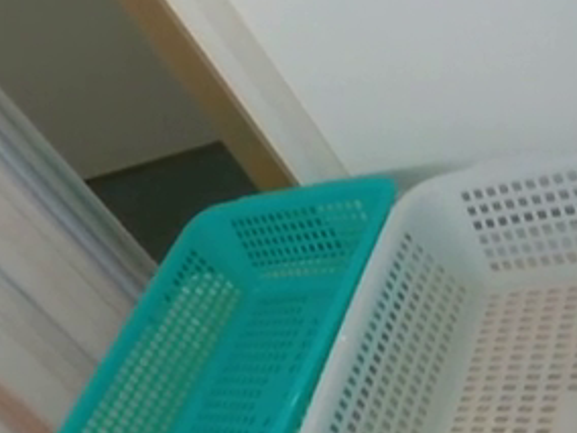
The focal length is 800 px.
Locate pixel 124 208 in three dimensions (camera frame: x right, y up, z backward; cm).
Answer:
(-68.1, 3.5, -328.6)

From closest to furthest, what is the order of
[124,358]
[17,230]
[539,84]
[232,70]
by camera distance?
[539,84], [124,358], [232,70], [17,230]

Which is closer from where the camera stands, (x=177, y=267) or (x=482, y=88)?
(x=482, y=88)

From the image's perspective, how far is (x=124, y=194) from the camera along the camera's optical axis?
3390 mm

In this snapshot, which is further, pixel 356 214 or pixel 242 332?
pixel 242 332

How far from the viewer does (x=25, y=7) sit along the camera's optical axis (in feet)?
9.496

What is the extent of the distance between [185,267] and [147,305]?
0.226 feet

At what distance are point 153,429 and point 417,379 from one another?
0.934ft

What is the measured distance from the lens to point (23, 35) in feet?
9.866

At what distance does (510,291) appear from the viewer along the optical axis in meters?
0.703

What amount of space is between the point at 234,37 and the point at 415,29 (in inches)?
7.12

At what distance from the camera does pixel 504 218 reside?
68.6 centimetres

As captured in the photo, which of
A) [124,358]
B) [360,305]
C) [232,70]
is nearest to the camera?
[360,305]

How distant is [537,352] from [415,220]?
0.141m

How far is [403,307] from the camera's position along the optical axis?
659 millimetres

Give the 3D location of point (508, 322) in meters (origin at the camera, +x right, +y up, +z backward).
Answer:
(0.174, -0.086, -0.680)

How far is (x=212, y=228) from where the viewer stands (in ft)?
2.861

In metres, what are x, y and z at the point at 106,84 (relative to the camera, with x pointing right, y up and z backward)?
(-0.707, 0.515, -3.080)

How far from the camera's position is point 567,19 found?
669mm

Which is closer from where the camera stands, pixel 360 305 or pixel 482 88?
pixel 360 305

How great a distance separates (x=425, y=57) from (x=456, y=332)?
9.53 inches

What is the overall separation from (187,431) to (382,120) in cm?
36.4

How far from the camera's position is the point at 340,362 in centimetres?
59.9
